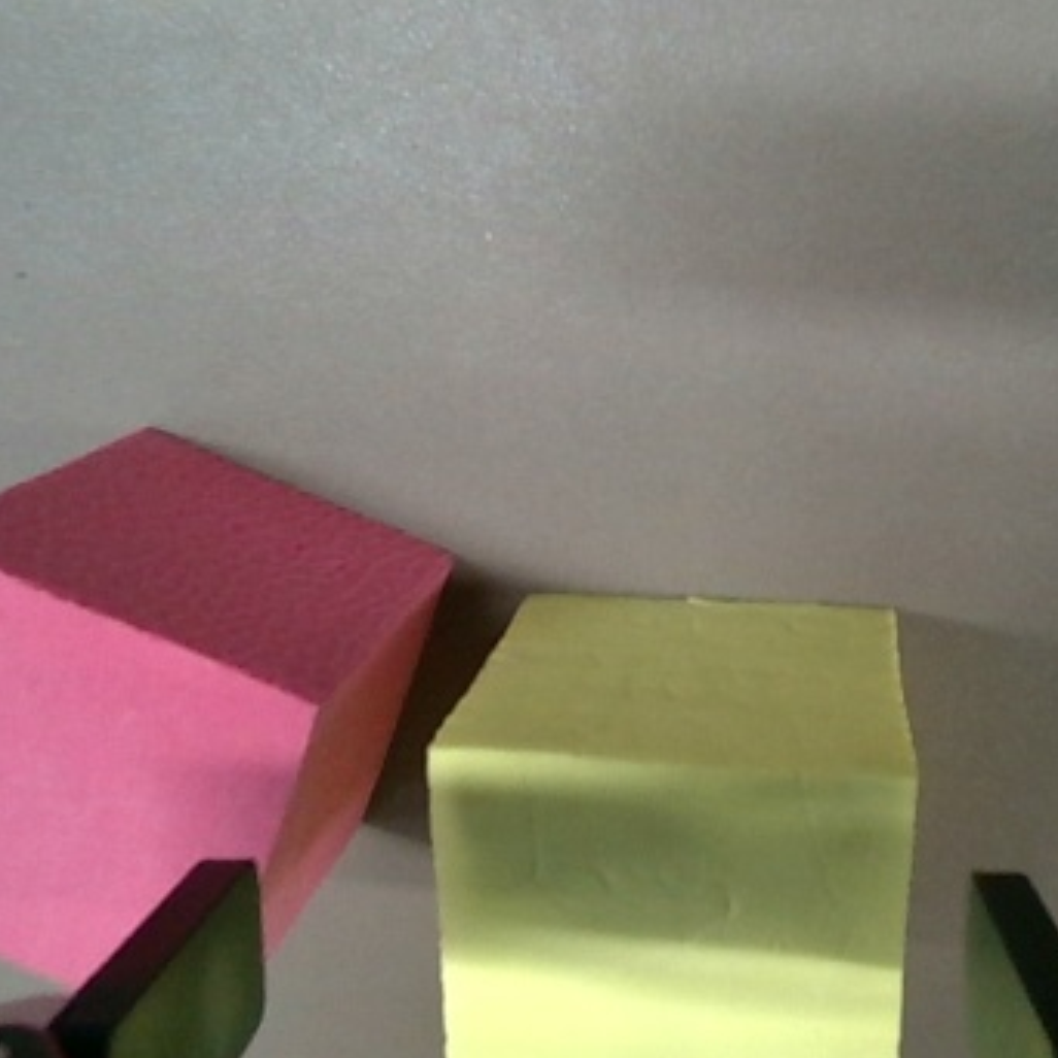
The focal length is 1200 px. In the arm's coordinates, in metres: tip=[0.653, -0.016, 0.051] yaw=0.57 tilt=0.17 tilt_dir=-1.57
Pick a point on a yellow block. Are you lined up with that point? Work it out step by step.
Yellow block: pixel (675, 873)
Going straight down, the gripper lands at: (615, 933)
Offset right in the picture ≈ 0.009 m
Offset up in the picture ≈ 0.012 m
Picture right, in the arm's axes = (cos(yaw), sin(yaw)) = (cos(0.57), sin(0.57)) = (0.842, 0.540)
Picture up, in the arm's axes = (-sin(yaw), cos(yaw)) = (-0.540, 0.842)
Move = offset right × picture right + offset up × picture up = 0.009 × (0.842, 0.540) + 0.012 × (-0.540, 0.842) = (0.001, 0.015) m
Target = tip + move = (0.653, -0.016) + (0.001, 0.015) = (0.654, -0.001) m
Length of the move = √(0.001² + 0.015²) = 0.015 m
Lined up (within 0.02 m)? 0.015 < 0.02, so yes
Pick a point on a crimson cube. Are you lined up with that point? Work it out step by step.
Crimson cube: pixel (125, 688)
Going straight down, the gripper lands at: (615, 933)
Offset right in the picture ≈ -0.063 m
Offset up in the picture ≈ 0.037 m
Picture right, in the arm's axes = (cos(yaw), sin(yaw)) = (cos(0.57), sin(0.57)) = (0.842, 0.540)
Picture up, in the arm's axes = (-sin(yaw), cos(yaw)) = (-0.540, 0.842)
Move = offset right × picture right + offset up × picture up = -0.063 × (0.842, 0.540) + 0.037 × (-0.540, 0.842) = (-0.073, -0.003) m
Target = tip + move = (0.653, -0.016) + (-0.073, -0.003) = (0.580, -0.019) m
Length of the move = √((-0.073)² + (-0.003)²) = 0.073 m
Lined up (within 0.02 m)? 0.073 ≥ 0.02, so no
